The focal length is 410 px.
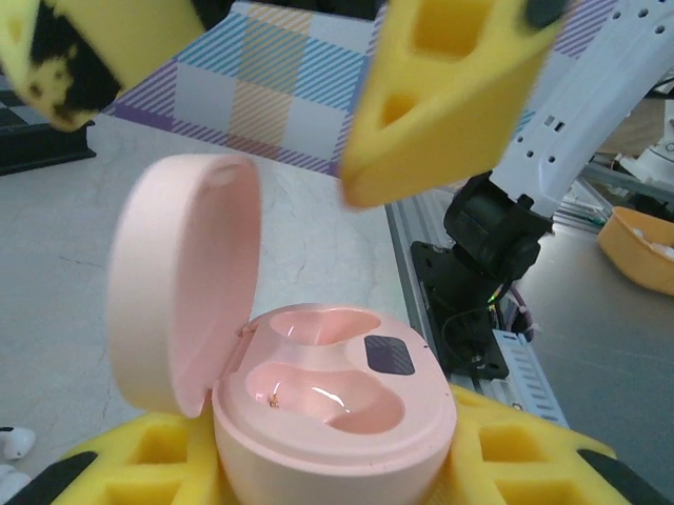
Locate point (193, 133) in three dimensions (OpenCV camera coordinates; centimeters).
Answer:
(-22.4, -19.7, 67.1)

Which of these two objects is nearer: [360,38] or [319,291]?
[319,291]

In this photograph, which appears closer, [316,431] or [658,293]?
[316,431]

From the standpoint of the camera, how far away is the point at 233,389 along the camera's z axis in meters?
0.062

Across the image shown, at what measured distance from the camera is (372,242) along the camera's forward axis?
1.717 feet

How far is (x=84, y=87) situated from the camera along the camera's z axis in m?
0.093

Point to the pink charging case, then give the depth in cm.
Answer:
(332, 404), 6.4 cm

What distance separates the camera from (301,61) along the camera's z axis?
61.0 cm

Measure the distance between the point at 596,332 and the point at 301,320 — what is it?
555mm

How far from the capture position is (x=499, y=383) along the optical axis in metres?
0.396

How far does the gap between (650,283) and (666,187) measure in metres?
0.641

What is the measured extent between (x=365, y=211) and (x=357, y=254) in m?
0.105

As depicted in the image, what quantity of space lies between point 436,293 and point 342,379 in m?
0.400

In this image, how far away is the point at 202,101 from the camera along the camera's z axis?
0.643m

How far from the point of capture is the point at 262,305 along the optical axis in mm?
383

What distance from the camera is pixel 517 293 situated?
0.522 m

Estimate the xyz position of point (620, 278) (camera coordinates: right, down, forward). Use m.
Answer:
(0.470, 0.040, 0.663)

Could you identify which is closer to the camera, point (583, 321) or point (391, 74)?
point (391, 74)
